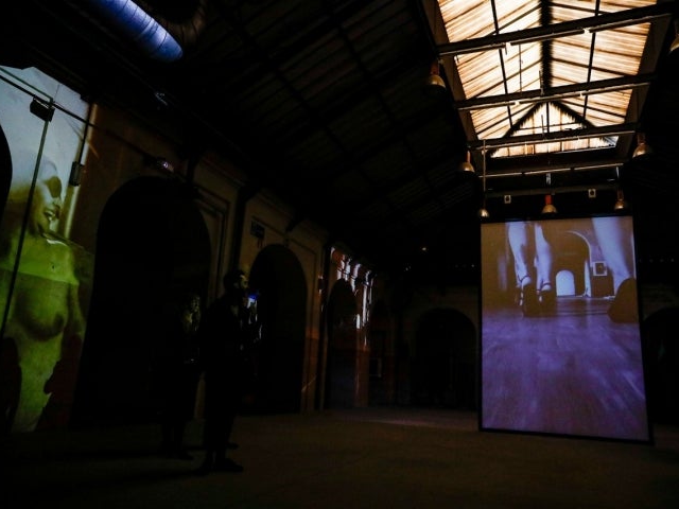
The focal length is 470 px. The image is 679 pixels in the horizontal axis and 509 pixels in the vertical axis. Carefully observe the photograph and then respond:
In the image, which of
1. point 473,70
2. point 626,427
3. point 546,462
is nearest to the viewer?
point 546,462

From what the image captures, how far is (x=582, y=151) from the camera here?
40.9 feet

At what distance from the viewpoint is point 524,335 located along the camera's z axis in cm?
841

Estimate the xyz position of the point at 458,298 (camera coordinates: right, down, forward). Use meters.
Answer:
(4.65, 1.72, 18.38)

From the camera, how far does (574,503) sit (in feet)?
10.8

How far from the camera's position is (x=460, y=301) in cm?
1835

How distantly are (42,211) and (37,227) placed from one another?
8.0 inches

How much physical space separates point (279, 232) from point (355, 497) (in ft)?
26.5

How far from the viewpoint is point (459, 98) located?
1010 cm

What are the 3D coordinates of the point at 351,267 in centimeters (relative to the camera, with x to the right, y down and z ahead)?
(38, 41, 1475)

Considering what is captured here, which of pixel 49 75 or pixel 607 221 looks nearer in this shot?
pixel 49 75

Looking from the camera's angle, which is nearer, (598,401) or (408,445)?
(408,445)

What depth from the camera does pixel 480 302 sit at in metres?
8.81

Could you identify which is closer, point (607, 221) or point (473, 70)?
point (607, 221)

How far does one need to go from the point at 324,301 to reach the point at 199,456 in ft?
26.8

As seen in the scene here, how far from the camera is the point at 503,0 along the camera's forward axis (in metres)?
8.35

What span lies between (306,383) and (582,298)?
6.53 meters

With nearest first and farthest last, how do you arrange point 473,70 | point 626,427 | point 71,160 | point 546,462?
point 546,462
point 71,160
point 626,427
point 473,70

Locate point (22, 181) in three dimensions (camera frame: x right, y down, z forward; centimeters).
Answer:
(-354, -81, 541)

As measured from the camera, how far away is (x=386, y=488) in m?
3.52

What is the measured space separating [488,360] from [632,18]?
588 cm

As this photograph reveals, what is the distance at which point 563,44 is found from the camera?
9.61 m

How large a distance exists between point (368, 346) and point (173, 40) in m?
11.8
